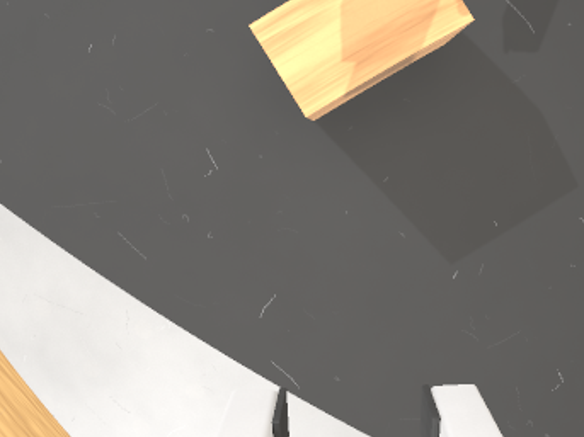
| the spot at x=177, y=90 z distance from camera (cm) | 24.6 |
| farther one between the block located at x=361, y=24 and the spot at x=414, y=262 | spot at x=414, y=262 |
| camera-to-spot at x=292, y=208 distance (cm) | 25.0 |
| spatial distance the spot at x=387, y=196 to the block located at x=361, y=24 (cm) | 8.9 |
| camera range to the spot at x=387, y=196 (cm) | 24.5 |
